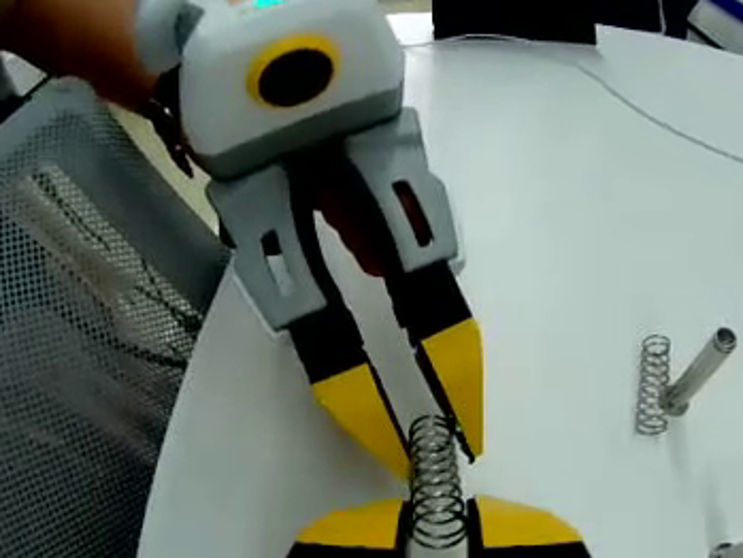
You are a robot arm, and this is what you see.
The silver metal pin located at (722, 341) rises 0.057 meters from the work surface.
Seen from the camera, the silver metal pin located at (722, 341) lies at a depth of 0.158 meters.
